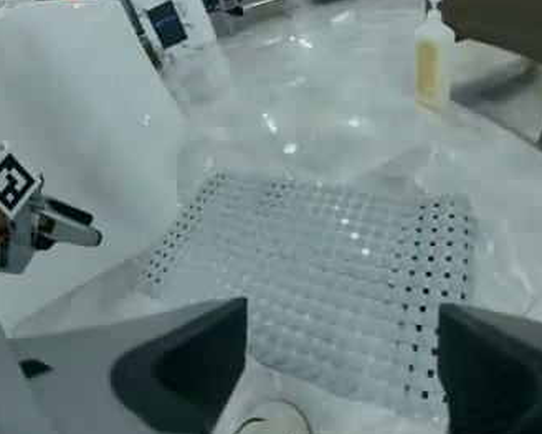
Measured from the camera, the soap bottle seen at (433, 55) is 442mm away.
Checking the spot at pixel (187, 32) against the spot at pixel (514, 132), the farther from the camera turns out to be the spot at pixel (187, 32).
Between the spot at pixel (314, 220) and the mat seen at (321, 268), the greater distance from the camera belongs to the spot at pixel (314, 220).
